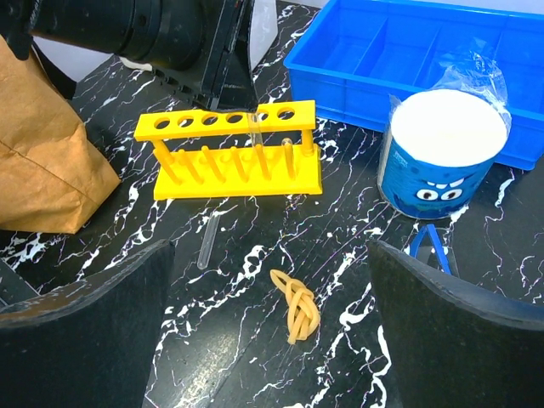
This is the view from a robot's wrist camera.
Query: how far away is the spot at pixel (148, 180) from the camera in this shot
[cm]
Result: ~49.7 centimetres
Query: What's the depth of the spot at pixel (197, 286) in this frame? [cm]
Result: ~39.7 centimetres
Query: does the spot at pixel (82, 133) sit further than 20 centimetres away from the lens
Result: yes
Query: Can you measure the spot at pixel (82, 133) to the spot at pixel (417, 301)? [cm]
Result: ~49.5 centimetres
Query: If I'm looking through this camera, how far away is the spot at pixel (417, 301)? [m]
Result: ~0.098 metres
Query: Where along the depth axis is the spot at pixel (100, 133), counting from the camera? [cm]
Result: ~57.0 centimetres
